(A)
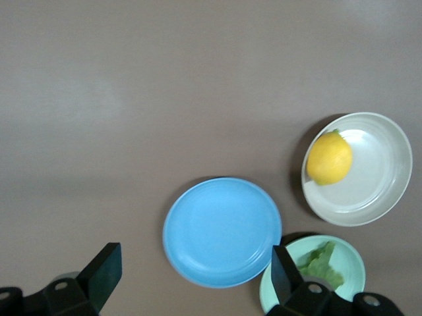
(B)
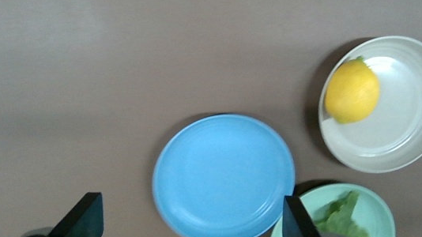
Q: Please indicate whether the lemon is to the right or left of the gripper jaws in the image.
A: Right.
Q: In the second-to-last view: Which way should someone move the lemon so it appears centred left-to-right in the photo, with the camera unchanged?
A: Left.
